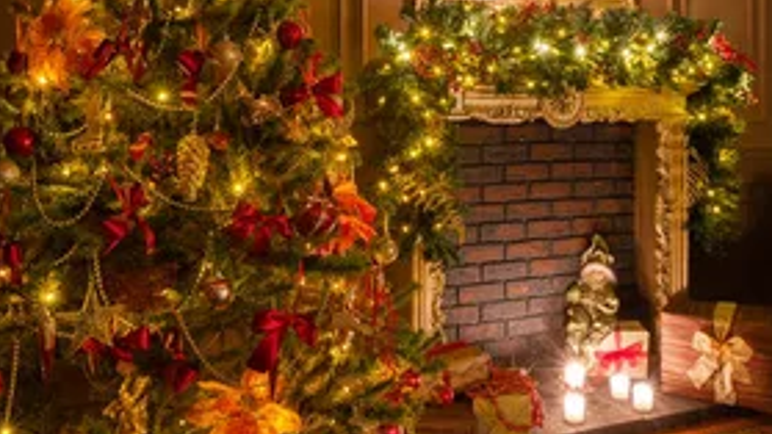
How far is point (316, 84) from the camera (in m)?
1.957
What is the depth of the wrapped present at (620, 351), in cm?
356.4
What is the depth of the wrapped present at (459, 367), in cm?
307.4
